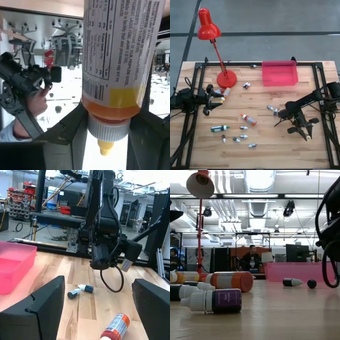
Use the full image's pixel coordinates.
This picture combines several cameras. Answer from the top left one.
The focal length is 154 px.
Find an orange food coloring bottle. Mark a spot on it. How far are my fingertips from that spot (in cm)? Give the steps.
Where the fingertips would meet: pixel (110, 110), depth: about 10.9 cm
Orange food coloring bottle: pixel (119, 61), depth: about 6.5 cm
Ahead = object depth - fingertip depth = 6.5 - 10.9 = -4.4 cm
Right of the fingertips: about 0.0 cm
Down from the fingertips: about -2.8 cm
Distance = sqrt(ahead^2 + right^2 + down^2) = sqrt((-4.4)^2 + 0.0^2 + (-2.8)^2) = 5.2 cm
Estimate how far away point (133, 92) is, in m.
0.074
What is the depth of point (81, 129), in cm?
7.7
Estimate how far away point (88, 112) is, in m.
0.091
